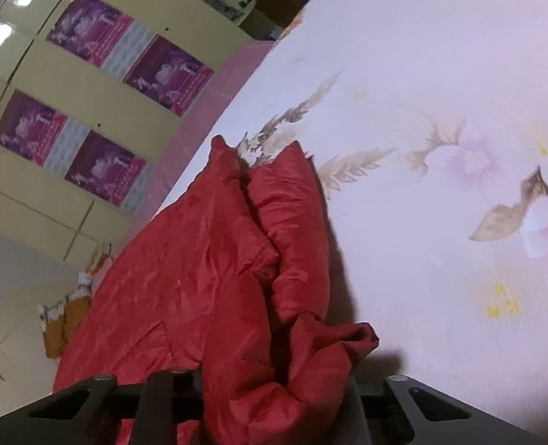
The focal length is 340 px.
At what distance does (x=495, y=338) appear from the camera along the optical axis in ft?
0.340

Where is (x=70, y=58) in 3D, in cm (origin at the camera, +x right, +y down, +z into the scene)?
(-119.5, -105.2, 167.5)

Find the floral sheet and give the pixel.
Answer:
(481, 137)

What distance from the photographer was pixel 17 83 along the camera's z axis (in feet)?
5.152

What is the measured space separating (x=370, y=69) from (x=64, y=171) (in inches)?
87.13

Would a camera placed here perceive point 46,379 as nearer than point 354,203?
No

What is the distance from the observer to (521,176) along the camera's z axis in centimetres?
12.3

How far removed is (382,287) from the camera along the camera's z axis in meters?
0.155

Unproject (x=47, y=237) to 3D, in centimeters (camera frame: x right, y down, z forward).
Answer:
(-155.7, 5.8, 202.7)

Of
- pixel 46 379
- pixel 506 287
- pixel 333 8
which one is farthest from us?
pixel 46 379

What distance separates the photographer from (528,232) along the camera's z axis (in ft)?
0.365

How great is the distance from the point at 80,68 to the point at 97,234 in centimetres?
114.0

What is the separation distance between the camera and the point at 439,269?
5.38 inches

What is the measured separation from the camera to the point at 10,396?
3.388 feet

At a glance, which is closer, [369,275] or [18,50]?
[369,275]

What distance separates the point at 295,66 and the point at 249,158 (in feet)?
0.428

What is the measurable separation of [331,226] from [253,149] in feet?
0.538

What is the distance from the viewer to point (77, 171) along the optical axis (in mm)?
1980
